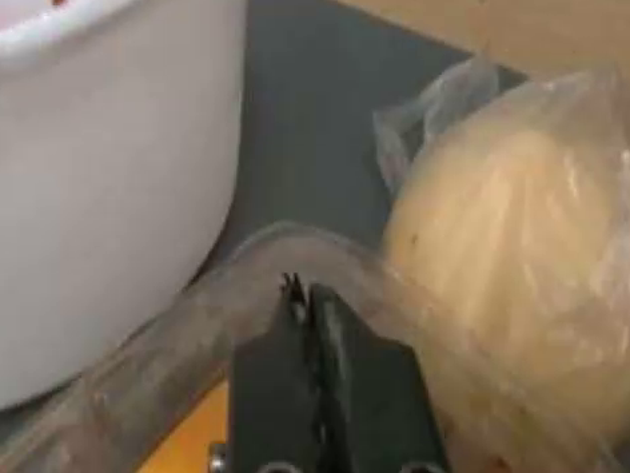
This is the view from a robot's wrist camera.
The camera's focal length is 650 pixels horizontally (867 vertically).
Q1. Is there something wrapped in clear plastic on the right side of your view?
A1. Yes, a rounded beige item in clear plastic is on the right.

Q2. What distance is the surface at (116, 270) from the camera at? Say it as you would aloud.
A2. Nineteen centimetres

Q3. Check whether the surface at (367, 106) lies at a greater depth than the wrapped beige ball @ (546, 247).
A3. Yes

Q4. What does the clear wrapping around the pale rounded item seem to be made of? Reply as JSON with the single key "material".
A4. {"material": "plastic"}

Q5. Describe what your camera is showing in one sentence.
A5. Dark gripper jaws point into the scene over a transparent, rounded-edged item, with a white container on the left, a beige rounded item in a clear bag on the right, and a dark grey surface behind them.

